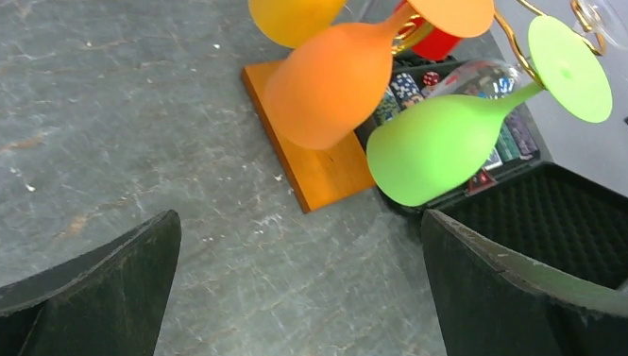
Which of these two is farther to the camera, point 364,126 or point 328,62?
point 364,126

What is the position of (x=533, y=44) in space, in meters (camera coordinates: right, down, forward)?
(0.129, -0.079, 0.239)

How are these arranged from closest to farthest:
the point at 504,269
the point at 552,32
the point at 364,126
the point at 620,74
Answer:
the point at 504,269 → the point at 552,32 → the point at 364,126 → the point at 620,74

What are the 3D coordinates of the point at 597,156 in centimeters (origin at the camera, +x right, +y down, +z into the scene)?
(54.3, -4.2, 78.4)

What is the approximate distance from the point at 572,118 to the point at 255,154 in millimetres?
661

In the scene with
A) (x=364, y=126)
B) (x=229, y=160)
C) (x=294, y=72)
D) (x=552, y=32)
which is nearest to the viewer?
(x=552, y=32)

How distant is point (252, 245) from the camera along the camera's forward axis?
18.72 inches

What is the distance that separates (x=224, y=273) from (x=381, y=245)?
0.219 m

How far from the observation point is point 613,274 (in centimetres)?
47.8

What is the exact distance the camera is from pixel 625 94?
732 millimetres

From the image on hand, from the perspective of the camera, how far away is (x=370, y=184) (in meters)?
0.559

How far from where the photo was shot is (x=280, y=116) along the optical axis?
33.4 centimetres

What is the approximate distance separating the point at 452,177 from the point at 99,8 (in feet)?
1.524

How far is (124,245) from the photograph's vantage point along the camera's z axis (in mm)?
104

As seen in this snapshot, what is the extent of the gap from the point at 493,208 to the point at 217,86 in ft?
1.393

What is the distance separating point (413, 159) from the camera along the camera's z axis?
0.329m

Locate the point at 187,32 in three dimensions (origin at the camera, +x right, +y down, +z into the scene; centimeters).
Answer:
(-17.0, -19.6, 53.9)

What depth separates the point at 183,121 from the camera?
0.492 meters

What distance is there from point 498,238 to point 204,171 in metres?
0.386

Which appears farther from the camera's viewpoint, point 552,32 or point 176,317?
point 176,317

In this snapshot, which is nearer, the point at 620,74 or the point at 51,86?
the point at 51,86

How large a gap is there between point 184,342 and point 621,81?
830 millimetres

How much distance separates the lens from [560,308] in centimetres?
6.9
